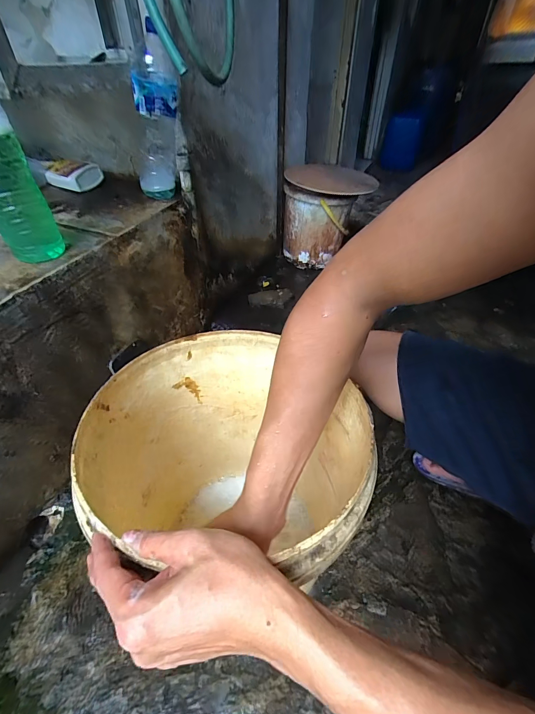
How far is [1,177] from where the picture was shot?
1.691 feet

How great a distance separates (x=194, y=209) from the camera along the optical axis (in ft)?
2.96

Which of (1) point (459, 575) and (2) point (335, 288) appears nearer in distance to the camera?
(2) point (335, 288)

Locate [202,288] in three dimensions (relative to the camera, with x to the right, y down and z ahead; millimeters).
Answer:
(-201, -213, 1022)

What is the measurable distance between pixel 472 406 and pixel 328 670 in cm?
42.0

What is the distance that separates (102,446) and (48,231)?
0.46 meters

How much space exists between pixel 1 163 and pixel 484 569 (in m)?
1.01

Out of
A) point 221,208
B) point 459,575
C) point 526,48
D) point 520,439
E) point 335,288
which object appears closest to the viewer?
point 335,288

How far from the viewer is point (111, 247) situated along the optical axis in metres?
0.68

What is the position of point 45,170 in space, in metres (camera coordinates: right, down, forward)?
(-0.578, -0.487, 0.878)

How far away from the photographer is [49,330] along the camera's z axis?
0.60 meters

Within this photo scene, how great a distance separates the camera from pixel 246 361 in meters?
0.49

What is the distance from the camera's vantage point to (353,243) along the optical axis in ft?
0.98

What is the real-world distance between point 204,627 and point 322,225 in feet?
4.70

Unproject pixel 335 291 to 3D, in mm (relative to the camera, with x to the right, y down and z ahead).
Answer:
(62, -59, 296)

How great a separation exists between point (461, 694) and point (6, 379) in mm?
676

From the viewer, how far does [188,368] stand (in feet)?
1.56

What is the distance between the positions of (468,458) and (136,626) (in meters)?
0.46

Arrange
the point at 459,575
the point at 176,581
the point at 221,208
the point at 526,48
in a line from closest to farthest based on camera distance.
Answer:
1. the point at 176,581
2. the point at 459,575
3. the point at 526,48
4. the point at 221,208

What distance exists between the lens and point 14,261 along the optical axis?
610 mm

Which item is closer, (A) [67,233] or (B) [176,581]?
(B) [176,581]

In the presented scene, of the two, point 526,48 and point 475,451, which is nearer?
point 475,451

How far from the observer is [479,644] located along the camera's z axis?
0.47m
